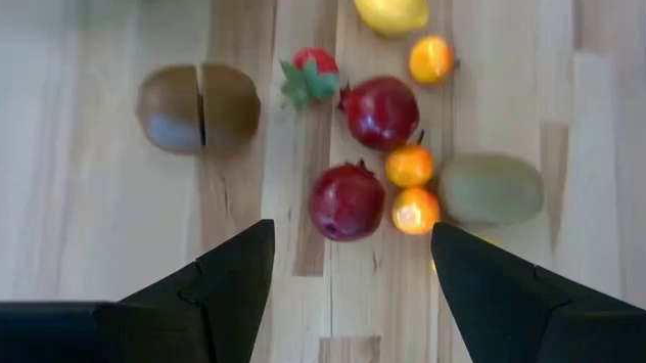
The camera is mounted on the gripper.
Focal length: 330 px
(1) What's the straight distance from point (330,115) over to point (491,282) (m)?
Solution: Taking depth into account, point (330,115) and point (491,282) are 0.179 metres apart.
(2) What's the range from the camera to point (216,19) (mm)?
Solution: Seen from the camera, point (216,19) lies at a depth of 225 millimetres.
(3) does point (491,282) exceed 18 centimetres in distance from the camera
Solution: nope
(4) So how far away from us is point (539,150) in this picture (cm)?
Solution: From where the picture was taken, point (539,150) is about 27.5 centimetres away.
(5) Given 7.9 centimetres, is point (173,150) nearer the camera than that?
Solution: nope
